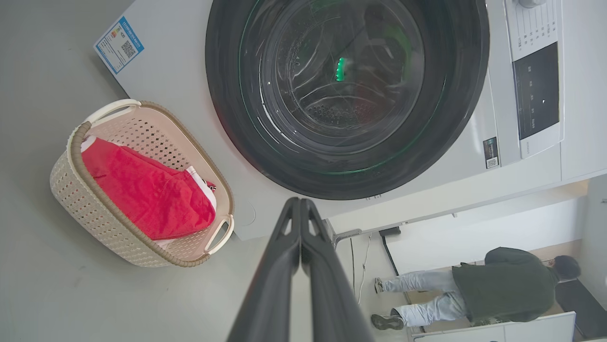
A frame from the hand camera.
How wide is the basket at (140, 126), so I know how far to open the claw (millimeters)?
About 276 mm
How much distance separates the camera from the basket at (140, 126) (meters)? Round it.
About 0.41 m
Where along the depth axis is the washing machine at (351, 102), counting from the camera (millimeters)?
About 465 mm
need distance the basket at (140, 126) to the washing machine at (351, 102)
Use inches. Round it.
About 16 in
